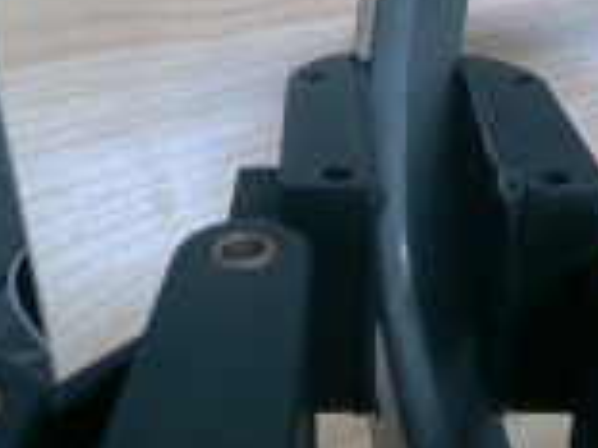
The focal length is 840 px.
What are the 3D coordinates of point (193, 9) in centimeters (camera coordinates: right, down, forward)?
(-2.8, -5.9, 22.6)

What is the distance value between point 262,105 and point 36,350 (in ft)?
2.093

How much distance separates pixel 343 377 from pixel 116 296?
0.126 metres

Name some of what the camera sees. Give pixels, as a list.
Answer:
- grey ring [427, 78]

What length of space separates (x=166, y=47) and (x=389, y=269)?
14.5 centimetres

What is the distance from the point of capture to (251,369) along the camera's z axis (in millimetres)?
64

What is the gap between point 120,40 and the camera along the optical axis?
0.220m

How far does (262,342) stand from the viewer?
66mm

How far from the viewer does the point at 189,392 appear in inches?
2.44

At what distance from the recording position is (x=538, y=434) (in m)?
0.219

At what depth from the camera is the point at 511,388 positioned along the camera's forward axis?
3.43 inches

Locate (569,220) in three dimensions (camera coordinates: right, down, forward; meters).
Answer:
(0.026, 0.000, 0.079)

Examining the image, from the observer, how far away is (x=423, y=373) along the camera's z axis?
0.294 ft

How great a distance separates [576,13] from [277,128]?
0.105 meters

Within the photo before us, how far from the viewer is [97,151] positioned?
0.696ft

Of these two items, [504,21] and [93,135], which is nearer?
[93,135]

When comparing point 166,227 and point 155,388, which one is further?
point 166,227

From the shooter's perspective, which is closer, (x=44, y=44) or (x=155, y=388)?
(x=155, y=388)
